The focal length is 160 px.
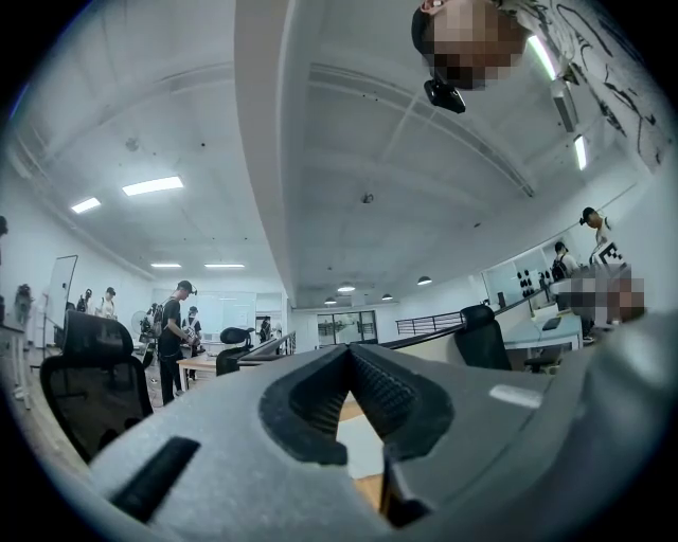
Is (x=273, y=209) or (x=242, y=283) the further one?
(x=242, y=283)

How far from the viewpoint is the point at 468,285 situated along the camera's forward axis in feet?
16.172

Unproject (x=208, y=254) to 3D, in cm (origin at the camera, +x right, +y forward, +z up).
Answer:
(-455.5, 438.1, 45.1)

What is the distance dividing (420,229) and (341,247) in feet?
7.771

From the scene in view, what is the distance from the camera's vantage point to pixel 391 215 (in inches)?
145.66

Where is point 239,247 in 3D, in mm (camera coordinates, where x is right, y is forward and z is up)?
(-3238, 4411, 647)

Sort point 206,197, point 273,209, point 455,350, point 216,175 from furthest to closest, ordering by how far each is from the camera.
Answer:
point 206,197 → point 216,175 → point 273,209 → point 455,350

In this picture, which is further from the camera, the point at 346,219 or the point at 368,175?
the point at 346,219

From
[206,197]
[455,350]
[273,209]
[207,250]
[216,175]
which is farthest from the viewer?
[207,250]

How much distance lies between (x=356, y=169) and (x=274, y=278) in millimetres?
4199

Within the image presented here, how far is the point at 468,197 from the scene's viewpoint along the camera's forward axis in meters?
3.117

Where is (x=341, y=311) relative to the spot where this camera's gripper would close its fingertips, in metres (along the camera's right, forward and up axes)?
(-0.147, 6.714, -1.855)

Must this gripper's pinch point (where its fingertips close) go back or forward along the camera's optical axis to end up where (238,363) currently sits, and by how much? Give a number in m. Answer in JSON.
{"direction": "forward", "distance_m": 0.516}

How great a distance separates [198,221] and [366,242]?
15.085 feet

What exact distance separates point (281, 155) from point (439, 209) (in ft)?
12.704

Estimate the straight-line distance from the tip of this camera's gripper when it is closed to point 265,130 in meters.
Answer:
1.083

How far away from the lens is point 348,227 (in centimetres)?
400.2

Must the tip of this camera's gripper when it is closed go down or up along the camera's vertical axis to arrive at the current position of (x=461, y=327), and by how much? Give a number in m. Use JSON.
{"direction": "down", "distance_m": 0.383}

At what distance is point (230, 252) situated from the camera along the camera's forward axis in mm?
4556

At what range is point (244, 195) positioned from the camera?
2.738 meters

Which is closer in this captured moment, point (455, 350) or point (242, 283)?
point (455, 350)

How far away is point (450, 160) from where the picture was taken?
7.452 ft

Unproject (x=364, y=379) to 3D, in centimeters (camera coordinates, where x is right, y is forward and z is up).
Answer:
(1.3, 9.3, -7.4)

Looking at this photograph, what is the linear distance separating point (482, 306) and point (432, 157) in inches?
102.36

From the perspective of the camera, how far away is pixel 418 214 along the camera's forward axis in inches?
146.20

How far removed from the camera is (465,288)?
5.007 metres

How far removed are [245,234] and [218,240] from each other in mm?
971
